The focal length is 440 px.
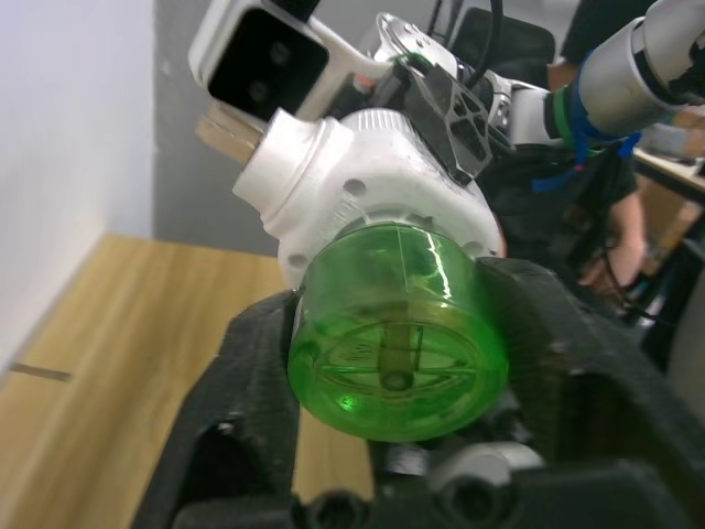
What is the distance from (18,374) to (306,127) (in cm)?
36.1

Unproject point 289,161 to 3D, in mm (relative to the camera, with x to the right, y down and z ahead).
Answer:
(-17, -27, 115)

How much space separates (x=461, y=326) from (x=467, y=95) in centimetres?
9.4

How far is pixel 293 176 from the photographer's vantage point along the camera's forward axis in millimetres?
114

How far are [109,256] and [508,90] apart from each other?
45.4 centimetres

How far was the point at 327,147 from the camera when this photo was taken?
0.376 ft

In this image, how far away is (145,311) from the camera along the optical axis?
45.2 centimetres

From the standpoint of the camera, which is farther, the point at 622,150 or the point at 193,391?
the point at 622,150

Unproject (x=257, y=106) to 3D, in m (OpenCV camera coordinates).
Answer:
(-0.035, -0.057, 0.156)

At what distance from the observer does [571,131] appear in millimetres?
294

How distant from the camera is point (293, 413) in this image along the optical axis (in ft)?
0.252

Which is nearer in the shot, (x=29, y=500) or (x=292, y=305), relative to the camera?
(x=292, y=305)

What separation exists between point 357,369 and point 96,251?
50.8 cm

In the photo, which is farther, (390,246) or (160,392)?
(160,392)

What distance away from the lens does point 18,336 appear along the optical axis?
0.388 metres

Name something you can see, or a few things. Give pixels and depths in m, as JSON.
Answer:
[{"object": "heater", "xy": [375, 187], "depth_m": 0.107}, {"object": "bottle", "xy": [397, 343], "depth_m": 0.085}]

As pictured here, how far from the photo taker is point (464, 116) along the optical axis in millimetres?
132

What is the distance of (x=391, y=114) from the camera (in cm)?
13.6
